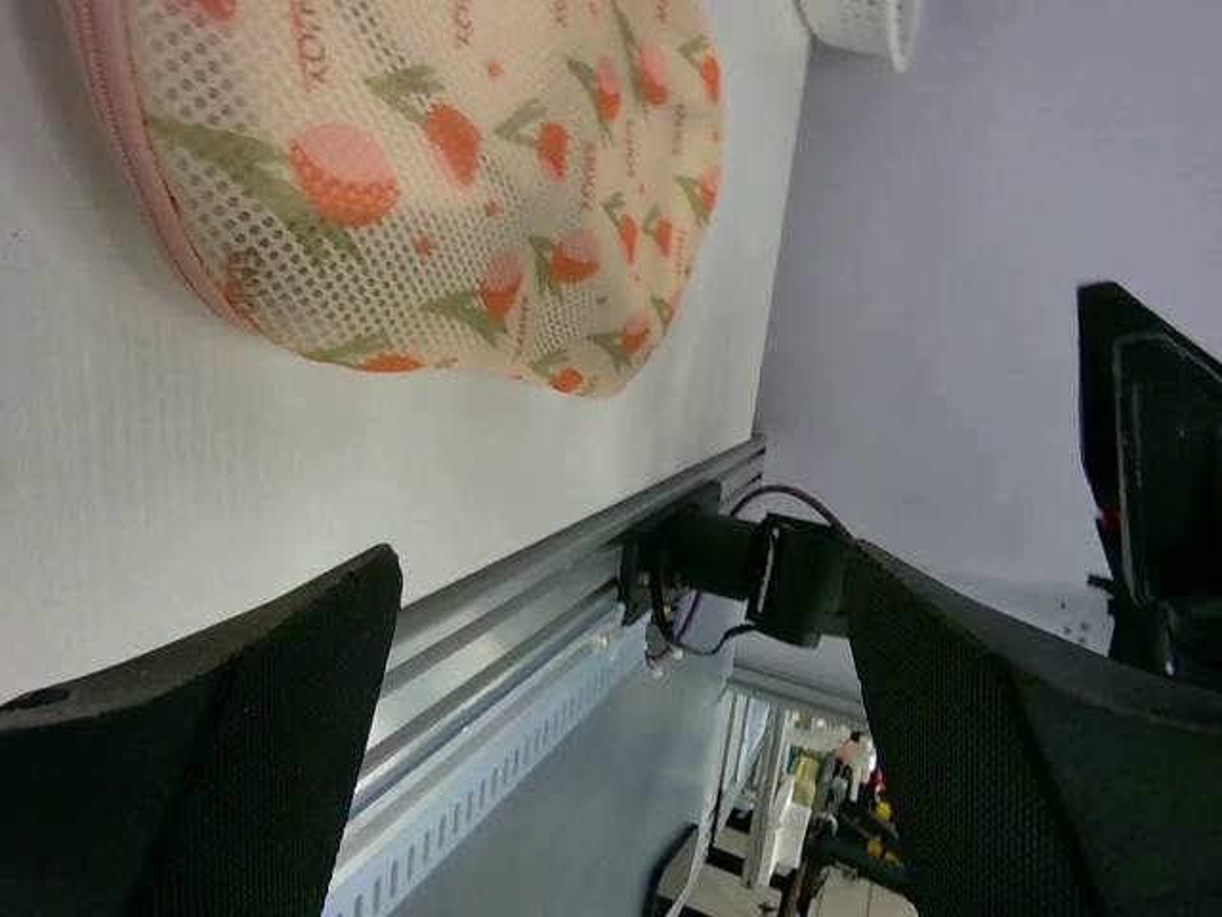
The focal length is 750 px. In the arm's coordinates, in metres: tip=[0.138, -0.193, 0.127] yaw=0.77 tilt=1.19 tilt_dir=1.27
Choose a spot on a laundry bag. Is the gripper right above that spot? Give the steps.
Laundry bag: at (401, 186)
Spot straight below the gripper: (186, 456)
Gap right in the picture: about 0.039 m
Gap up in the picture: about 0.066 m
Picture right, in the arm's axes = (cos(yaw), sin(yaw)) = (cos(0.77), sin(0.77)) = (0.718, 0.696)
Picture up, in the arm's axes = (-sin(yaw), cos(yaw)) = (-0.696, 0.718)
Move = gap right * picture right + gap up * picture up = 0.039 * (0.718, 0.696) + 0.066 * (-0.696, 0.718) = (-0.018, 0.075) m
New position = tip + move = (0.138, -0.193) + (-0.018, 0.075) = (0.120, -0.118) m
Length of the move = sqrt((-0.018)^2 + 0.075^2) = 0.077 m
Lined up (within 0.02 m)? 0.077 >= 0.02, so no
